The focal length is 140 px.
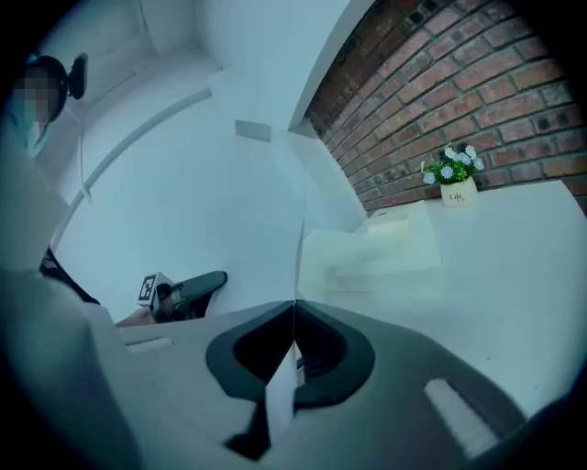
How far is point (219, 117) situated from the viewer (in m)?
0.703

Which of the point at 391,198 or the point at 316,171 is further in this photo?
the point at 316,171

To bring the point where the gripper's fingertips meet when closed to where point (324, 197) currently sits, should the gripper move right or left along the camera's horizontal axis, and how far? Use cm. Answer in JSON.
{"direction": "right", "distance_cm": 15.9}

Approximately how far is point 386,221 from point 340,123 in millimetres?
505

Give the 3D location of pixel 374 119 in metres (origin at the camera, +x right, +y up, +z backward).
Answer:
(0.309, 0.447, -0.419)

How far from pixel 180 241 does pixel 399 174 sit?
3.581ft

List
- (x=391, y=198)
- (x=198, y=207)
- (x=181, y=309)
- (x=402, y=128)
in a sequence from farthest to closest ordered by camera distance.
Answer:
1. (x=198, y=207)
2. (x=391, y=198)
3. (x=402, y=128)
4. (x=181, y=309)

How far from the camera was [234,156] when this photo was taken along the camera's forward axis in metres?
0.729

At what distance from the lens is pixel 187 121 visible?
64.5 cm

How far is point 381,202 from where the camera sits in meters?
0.652

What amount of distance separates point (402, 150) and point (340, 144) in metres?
0.320

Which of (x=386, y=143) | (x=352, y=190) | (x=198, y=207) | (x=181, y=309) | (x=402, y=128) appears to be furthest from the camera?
(x=352, y=190)

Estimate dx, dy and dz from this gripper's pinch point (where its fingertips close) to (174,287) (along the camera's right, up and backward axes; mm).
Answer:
(-206, -43, -82)

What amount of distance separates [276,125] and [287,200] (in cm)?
44.4

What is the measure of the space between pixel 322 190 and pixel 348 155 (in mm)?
233

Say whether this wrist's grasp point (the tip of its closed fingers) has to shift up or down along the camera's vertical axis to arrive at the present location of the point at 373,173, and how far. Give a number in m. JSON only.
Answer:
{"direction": "up", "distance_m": 0.334}

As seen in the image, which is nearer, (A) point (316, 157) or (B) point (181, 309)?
(B) point (181, 309)

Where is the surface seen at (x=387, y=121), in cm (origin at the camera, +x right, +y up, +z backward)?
(34.1, 41.8, -38.5)

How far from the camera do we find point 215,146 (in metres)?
0.700

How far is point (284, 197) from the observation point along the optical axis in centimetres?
80.1

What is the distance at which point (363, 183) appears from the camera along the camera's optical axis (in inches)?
26.66

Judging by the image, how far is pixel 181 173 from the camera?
0.642 metres

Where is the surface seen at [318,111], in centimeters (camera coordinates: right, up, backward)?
(11.6, 63.8, -59.4)

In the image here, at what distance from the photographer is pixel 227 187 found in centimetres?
71.6

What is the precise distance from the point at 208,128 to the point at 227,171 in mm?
360

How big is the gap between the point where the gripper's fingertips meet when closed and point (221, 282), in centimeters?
16.6
